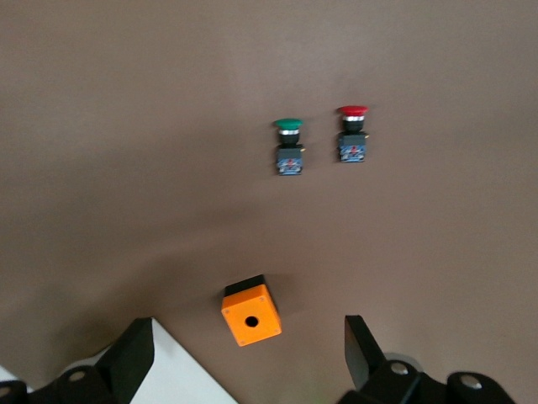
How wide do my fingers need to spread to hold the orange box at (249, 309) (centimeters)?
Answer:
7.9
